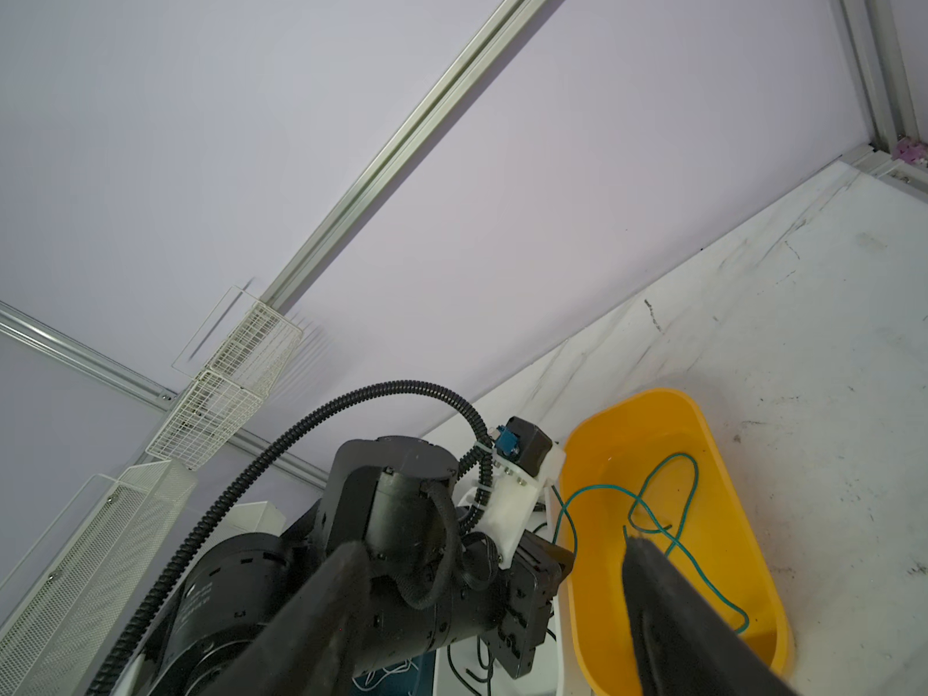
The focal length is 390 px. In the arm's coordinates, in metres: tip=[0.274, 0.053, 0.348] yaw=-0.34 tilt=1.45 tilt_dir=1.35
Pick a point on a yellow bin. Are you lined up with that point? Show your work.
Yellow bin: pixel (653, 426)
Going straight down, the gripper lands: below the picture
Error right in the picture: about -0.028 m
Error up in the picture: about 0.251 m
Picture right, in the arm's axes = (cos(yaw), sin(yaw)) = (cos(-0.34), sin(-0.34)) = (0.943, -0.333)
Picture up, in the arm's axes = (-sin(yaw), cos(yaw)) = (0.333, 0.943)
Move = error right * picture right + error up * picture up = -0.028 * (0.943, -0.333) + 0.251 * (0.333, 0.943) = (0.057, 0.246) m
New position = tip + move = (0.274, 0.053) + (0.057, 0.246) = (0.331, 0.299) m
Distance to move = sqrt(0.057^2 + 0.246^2) = 0.253 m
Lined up (within 0.02 m)? 0.253 >= 0.02, so no
